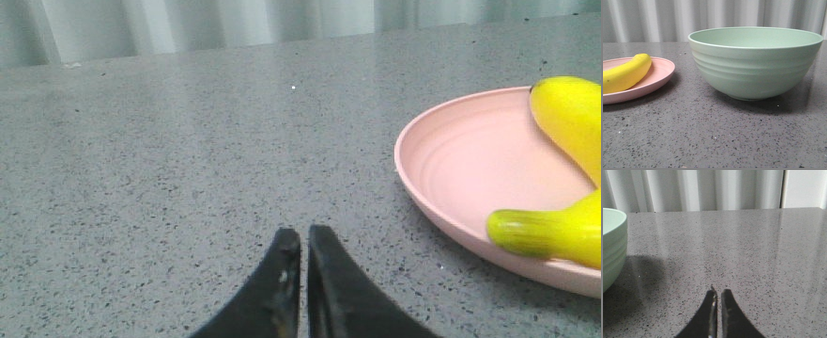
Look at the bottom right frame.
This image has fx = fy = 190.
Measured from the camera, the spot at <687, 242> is 40.6cm away.
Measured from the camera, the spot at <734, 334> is 7.0cm away.
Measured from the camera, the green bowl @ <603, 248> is 18.7cm away.
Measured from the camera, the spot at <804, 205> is 61.2cm away.
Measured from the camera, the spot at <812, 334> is 18.4cm away.
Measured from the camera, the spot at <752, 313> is 21.3cm away.
